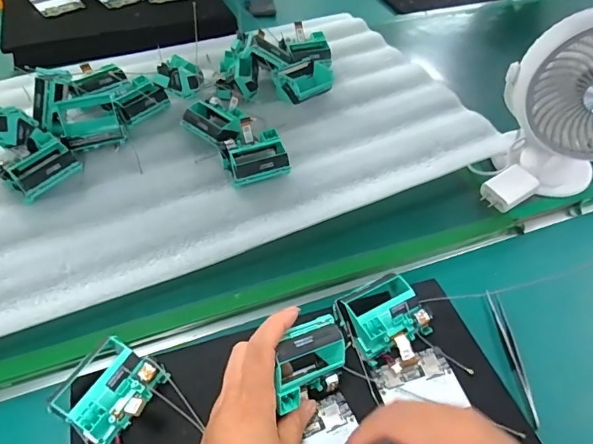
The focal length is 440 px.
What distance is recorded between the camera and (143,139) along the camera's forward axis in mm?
547

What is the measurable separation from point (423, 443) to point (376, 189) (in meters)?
0.296

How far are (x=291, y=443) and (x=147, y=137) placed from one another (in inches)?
15.73

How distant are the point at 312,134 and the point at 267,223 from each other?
0.158 meters

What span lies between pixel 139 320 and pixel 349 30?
0.594 meters

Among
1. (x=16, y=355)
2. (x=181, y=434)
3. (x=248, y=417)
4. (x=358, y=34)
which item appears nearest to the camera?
(x=248, y=417)

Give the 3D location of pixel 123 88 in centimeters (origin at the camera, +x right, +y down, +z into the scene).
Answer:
(-22.4, -17.3, 56.8)

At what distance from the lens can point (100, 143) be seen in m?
0.527

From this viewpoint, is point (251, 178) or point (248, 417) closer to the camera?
point (248, 417)

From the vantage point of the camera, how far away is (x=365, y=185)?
513 mm

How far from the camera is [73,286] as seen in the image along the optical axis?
1.353 feet

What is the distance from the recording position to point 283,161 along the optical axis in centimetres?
49.3

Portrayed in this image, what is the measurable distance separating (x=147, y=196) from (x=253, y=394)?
282 mm

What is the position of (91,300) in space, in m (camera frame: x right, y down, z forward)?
(-0.187, 0.071, 0.401)

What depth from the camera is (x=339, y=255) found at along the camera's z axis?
459mm

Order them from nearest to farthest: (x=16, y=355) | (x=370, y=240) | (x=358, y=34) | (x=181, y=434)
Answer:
1. (x=181, y=434)
2. (x=16, y=355)
3. (x=370, y=240)
4. (x=358, y=34)

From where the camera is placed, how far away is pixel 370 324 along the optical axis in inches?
14.60

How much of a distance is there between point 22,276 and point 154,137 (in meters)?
0.223

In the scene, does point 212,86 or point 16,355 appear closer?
point 16,355

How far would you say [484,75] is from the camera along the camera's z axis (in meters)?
0.804

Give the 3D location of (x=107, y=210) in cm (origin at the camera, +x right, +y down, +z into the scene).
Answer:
(-20.6, -1.3, 47.8)

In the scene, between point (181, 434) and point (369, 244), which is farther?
point (369, 244)

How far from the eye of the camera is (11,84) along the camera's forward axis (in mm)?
628
